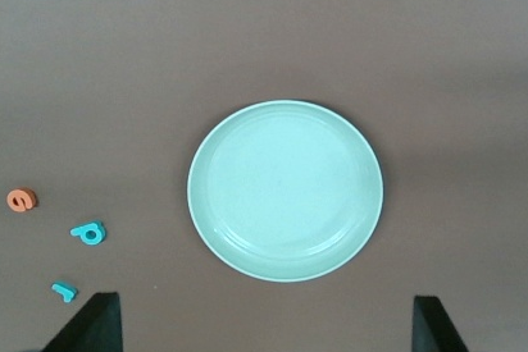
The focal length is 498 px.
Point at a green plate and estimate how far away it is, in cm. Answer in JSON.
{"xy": [285, 188], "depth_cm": 52.4}
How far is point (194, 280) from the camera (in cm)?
55.7
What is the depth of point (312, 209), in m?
0.530
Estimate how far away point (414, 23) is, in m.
0.484
